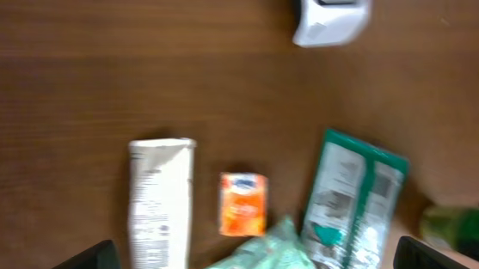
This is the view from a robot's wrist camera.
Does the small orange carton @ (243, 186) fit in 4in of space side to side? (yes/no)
yes
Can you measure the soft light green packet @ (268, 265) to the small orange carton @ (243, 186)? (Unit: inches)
4.0in
